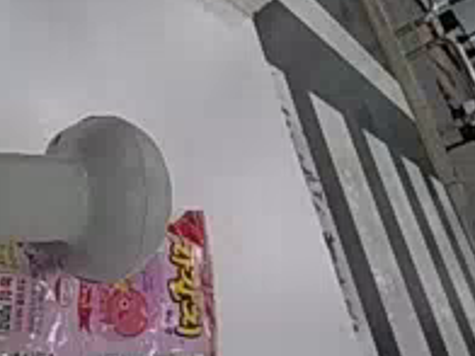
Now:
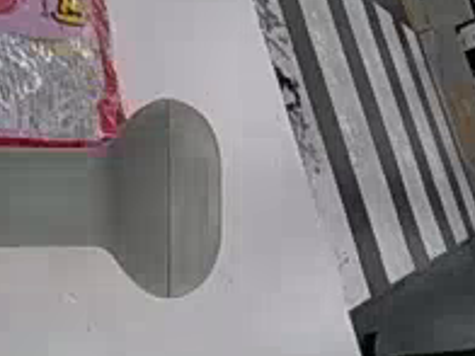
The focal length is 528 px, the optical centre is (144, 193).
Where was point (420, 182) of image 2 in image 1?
[462, 343]
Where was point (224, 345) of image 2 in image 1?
out of view
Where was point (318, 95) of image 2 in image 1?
[354, 251]
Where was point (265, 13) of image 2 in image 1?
[301, 168]
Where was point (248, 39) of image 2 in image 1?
[319, 263]
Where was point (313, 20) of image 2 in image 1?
[346, 177]
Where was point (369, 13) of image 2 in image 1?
[399, 168]
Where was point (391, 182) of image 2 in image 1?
[431, 344]
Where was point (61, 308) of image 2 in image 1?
out of view
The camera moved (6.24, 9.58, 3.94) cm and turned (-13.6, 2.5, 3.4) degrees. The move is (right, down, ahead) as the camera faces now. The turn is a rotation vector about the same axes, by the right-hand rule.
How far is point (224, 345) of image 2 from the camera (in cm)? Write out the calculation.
Match in image 1: out of view, so can't triangulate
Estimated depth: about 40.1 cm
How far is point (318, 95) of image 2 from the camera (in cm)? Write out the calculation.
Match in image 1: (354, 251)
Lens distortion: small
Corrected for the turn = (354, 251) rotated by (13.6, -2.5, -3.4) degrees = (328, 113)
Parallax in y = 113 - 95 = 18 px
Pixels from centre = 113 - 193 = -80 px
Depth = (focal length * move down - pixels from centre * move ahead) / parallax = (528 * 9.58 - (-80) * 3.94) / 18 = (5058.24 - (-315.2)) / 18 = 5373.44 / 18 = 298.5 cm
